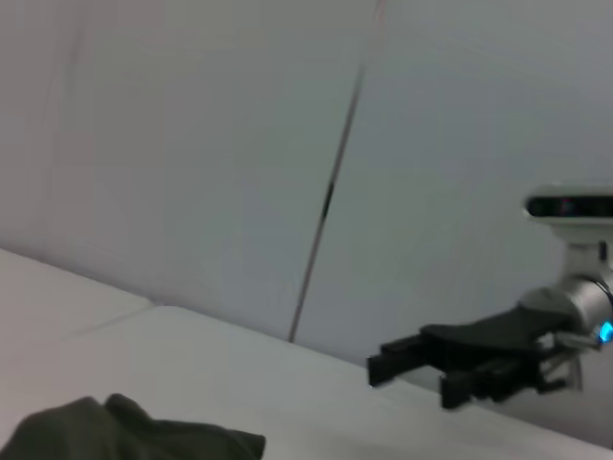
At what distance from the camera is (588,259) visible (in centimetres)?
53.8

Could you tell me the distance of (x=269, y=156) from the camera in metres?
0.80

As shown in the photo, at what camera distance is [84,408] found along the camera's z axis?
0.40m

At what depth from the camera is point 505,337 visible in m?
0.46

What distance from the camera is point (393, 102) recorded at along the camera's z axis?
2.498 feet

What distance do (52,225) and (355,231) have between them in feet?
1.34

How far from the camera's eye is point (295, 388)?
66.6 cm

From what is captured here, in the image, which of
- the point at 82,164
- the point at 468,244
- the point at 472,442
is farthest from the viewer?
the point at 82,164

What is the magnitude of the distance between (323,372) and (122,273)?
309mm

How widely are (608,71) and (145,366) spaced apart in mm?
560

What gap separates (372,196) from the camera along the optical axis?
0.78 metres

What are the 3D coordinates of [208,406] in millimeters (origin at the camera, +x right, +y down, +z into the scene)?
(-85, 154, 579)

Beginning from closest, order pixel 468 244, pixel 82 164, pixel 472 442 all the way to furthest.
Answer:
pixel 472 442
pixel 468 244
pixel 82 164

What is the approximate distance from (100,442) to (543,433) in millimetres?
509

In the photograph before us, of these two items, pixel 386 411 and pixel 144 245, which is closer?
pixel 386 411

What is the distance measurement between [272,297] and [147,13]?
0.39 metres

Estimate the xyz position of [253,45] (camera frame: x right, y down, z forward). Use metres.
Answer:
(-0.064, -0.224, 0.800)

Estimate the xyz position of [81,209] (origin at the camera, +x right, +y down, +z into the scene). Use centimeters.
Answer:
(-29.7, -2.7, 87.2)

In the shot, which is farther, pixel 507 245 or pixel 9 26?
pixel 9 26

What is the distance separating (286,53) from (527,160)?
303mm

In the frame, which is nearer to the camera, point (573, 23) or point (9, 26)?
point (573, 23)

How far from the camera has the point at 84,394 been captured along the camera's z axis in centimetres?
54.7

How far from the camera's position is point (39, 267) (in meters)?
0.86
